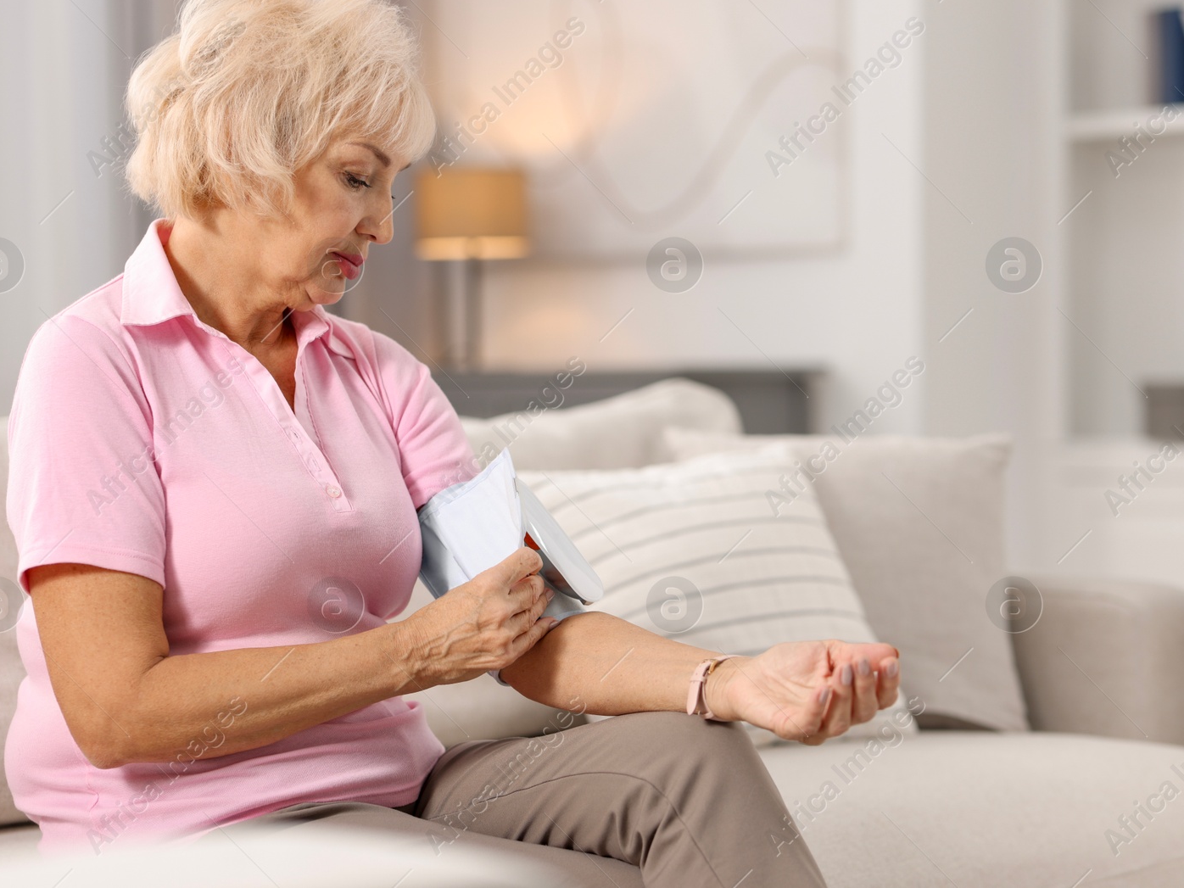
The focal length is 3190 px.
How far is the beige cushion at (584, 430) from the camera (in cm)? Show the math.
Opposite edges: (475, 456), (735, 407)
True span: about 27.8 cm
Span in the image = sqrt((735 - 475)^2 + (456 - 407)^2) = 265 px
Distance = focal length * true span / span in the image = 3190 * 27.8 / 265 = 334.6 cm
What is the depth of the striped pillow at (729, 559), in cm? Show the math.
Opposite edges: (522, 476), (874, 637)
True span: about 37.8 cm
Span in the image = sqrt((874 - 522)^2 + (637 - 476)^2) = 387 px
Distance = focal length * true span / span in the image = 3190 * 37.8 / 387 = 311.6 cm
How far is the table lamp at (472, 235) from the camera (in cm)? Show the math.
Opposite edges: (469, 165), (473, 370)
True span: about 35.5 cm
Span in the image = sqrt((473 - 469)^2 + (370 - 165)^2) = 205 px
Distance = focal length * true span / span in the image = 3190 * 35.5 / 205 = 552.4 cm
